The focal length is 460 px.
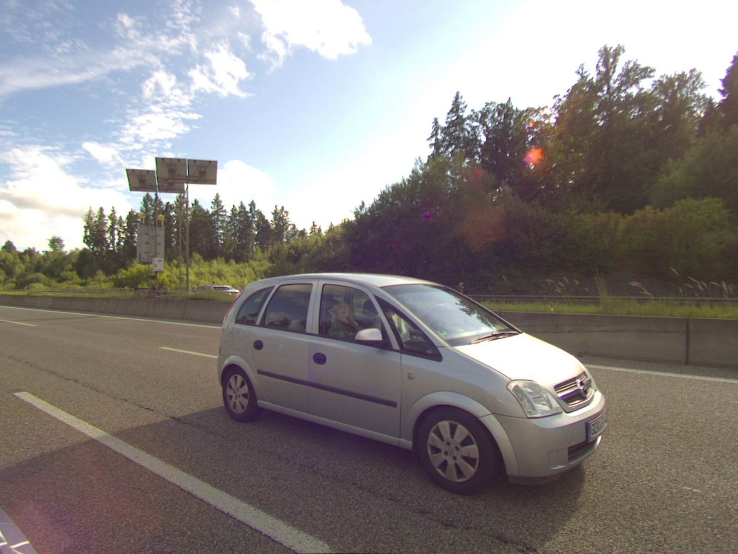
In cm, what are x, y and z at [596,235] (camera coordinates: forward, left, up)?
(3260, -1571, 279)

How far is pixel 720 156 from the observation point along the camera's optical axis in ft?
142

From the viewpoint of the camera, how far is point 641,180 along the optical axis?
55.6 m

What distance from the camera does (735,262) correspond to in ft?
90.7

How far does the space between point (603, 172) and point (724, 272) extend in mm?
34196

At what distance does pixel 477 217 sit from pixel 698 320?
2658 cm

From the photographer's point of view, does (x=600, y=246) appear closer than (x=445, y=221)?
Yes

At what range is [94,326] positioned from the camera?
17031 millimetres

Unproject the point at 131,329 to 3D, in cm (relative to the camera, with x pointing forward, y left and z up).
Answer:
(1557, 823, -176)

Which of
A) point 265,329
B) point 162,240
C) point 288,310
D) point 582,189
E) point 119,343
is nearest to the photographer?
point 288,310

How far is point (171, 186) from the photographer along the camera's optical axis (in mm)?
23938

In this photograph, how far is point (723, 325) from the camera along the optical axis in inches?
325

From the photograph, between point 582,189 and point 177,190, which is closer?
point 177,190

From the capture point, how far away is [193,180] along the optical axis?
22.0m

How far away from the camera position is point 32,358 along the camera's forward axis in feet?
30.2

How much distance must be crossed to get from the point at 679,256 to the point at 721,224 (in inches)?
405

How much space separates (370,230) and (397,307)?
37284 millimetres

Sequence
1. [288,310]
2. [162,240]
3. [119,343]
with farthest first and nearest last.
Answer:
[162,240]
[119,343]
[288,310]

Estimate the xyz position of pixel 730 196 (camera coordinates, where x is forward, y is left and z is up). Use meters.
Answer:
(41.84, -31.58, 6.83)

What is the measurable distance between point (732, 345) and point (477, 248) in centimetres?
2651

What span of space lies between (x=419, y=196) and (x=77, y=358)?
2965cm

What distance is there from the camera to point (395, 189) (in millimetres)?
39568

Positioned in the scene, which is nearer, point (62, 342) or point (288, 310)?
point (288, 310)
